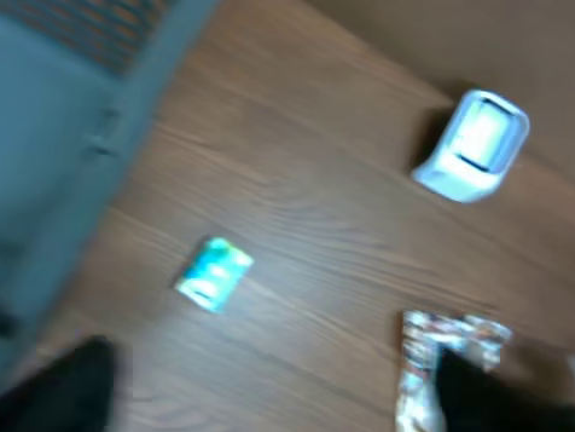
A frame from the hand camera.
### How broad is the scanner located at (x=474, y=144)?
102 mm

### How long do you think the scanner located at (x=474, y=144) is?
142 mm

### Estimate the camera's range to the scanner located at (x=474, y=144).
499 mm

